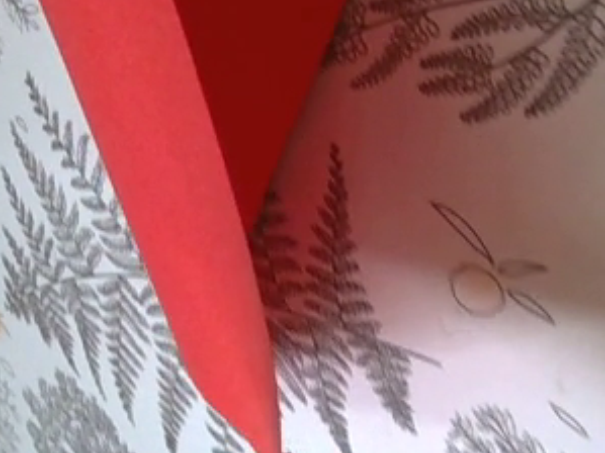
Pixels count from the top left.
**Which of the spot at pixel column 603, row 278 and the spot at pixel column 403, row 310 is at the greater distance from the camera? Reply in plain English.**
My answer is the spot at pixel column 403, row 310.

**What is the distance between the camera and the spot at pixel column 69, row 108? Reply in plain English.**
I'd say 177 millimeters.

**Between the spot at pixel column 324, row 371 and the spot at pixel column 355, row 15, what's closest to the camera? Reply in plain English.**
The spot at pixel column 355, row 15 is closer to the camera.

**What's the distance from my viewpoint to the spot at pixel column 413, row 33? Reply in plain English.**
Its depth is about 106 millimeters.

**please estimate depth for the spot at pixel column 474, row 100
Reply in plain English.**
104 millimeters.

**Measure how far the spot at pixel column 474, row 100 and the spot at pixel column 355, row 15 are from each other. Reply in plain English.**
It's about 22 millimeters.

